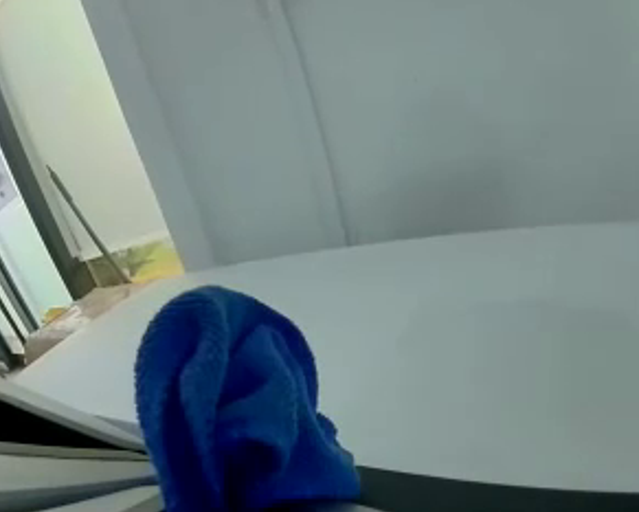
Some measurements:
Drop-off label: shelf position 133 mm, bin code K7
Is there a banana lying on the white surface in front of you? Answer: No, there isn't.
Distance from camera to point (413, 194): does it exceed 1400mm? Answer: No.
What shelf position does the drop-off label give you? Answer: The label gives a shelf position of 133 mm.
Looking at this photo, what's the depth of point (295, 471)? Answer: Approximately 81mm.
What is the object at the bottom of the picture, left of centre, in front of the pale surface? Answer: It is a crumpled blue cloth.
Which has the lower depth value, point (345, 401) or point (82, 132)? Answer: Point (345, 401).
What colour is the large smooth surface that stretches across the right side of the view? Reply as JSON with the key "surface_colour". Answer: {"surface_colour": "white"}
how far away is the cloth at (225, 396) from the camera in this shot Answer: Approximately 81mm.
